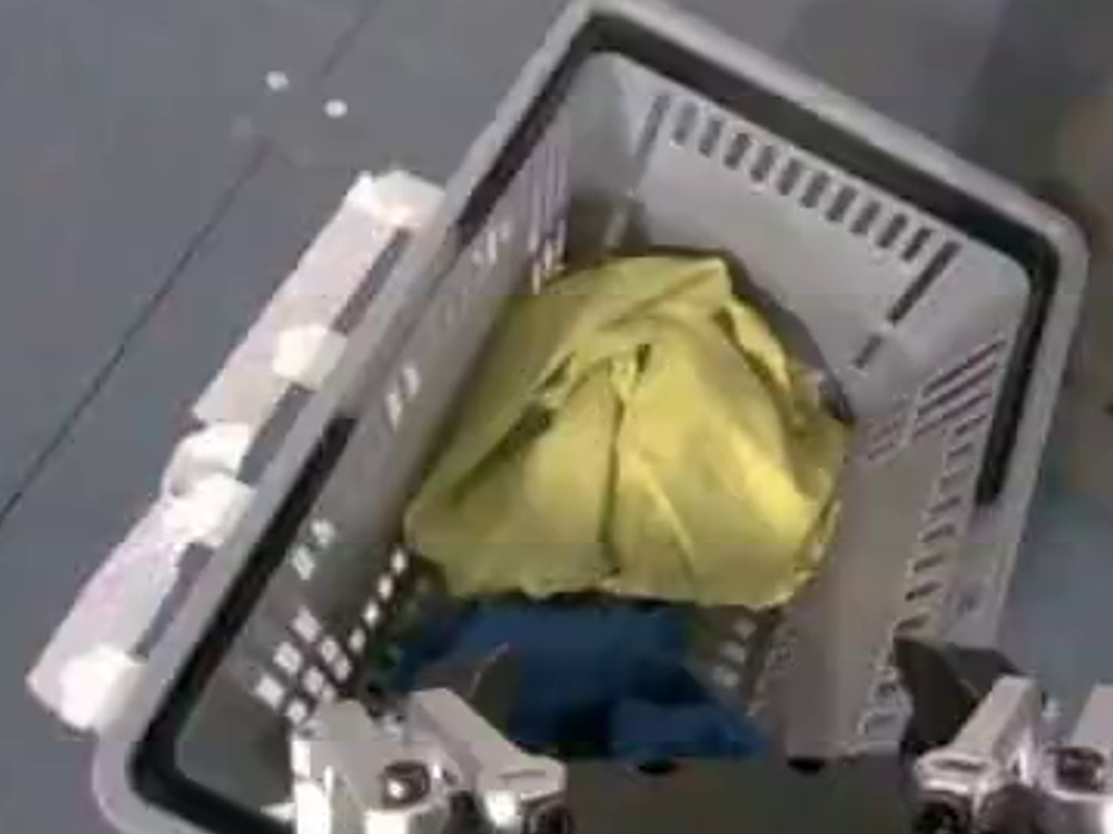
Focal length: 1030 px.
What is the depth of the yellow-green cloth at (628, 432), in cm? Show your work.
True span: about 18.1 cm
Edges: (621, 594), (636, 257)
Span in pixels = sqrt((636 - 621)^2 + (594 - 257)^2) = 337 px
Distance = focal length * true span / span in pixels = 1030 * 18.1 / 337 = 55.3 cm
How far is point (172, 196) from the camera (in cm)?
63.7
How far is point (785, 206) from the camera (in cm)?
57.8
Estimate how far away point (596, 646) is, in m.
0.485
